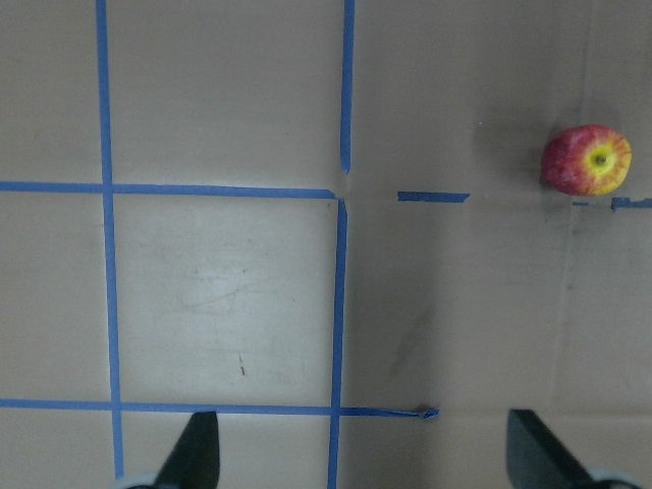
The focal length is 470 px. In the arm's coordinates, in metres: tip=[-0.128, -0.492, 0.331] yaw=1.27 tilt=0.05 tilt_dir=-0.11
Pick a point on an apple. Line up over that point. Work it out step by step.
Apple: pixel (587, 158)
Going straight down, the gripper lands at: (338, 253)
Error right in the picture ≈ 0.223 m
Error up in the picture ≈ 0.094 m
Picture right, in the arm's axes = (cos(yaw), sin(yaw)) = (cos(1.27), sin(1.27)) = (0.296, 0.955)
Picture up, in the arm's axes = (-sin(yaw), cos(yaw)) = (-0.955, 0.296)
Move = error right · picture right + error up · picture up = 0.223 · (0.296, 0.955) + 0.094 · (-0.955, 0.296) = (-0.024, 0.241) m
Goal = tip + move = (-0.128, -0.492) + (-0.024, 0.241) = (-0.152, -0.251) m
Distance to move = √((-0.024)² + 0.241²) = 0.242 m
Lined up already (within 0.02 m)? 0.242 ≥ 0.02, so no
